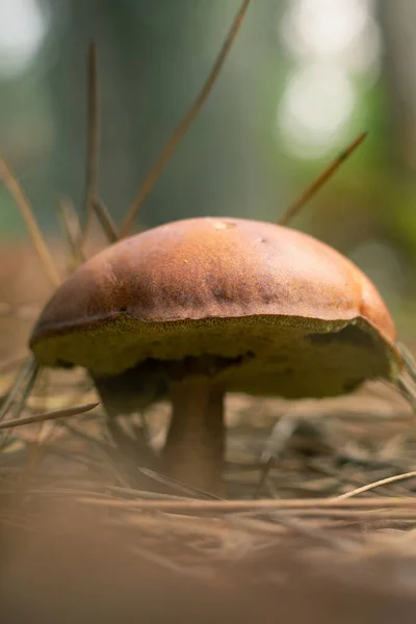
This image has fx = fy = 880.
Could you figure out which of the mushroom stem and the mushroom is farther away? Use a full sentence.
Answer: Given the mushroom stem and the mushroom, the farther one from the lens is the mushroom stem.
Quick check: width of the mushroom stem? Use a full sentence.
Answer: The width of the mushroom stem is 1.3 cm.
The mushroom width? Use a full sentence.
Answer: To fit around the mushroom, the fingers should spread 7.5 cm.
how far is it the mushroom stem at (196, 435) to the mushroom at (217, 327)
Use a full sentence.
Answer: The distance of the mushroom stem at (196, 435) from the mushroom at (217, 327) is about 4.1 cm.
